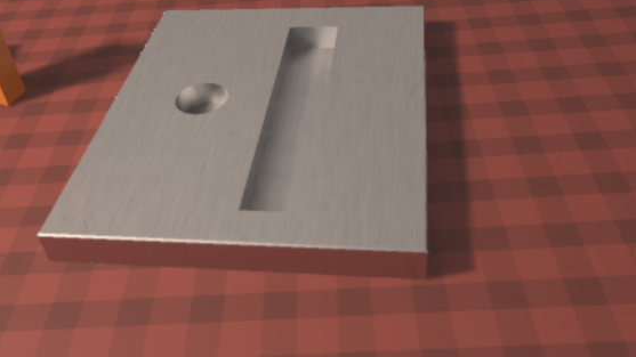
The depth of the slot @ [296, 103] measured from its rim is 10 mm.
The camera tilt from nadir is 48 deg.
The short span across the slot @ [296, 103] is 20 mm.
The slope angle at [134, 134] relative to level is 0 deg.
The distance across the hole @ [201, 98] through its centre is 20 mm.
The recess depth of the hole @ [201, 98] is 9 mm.
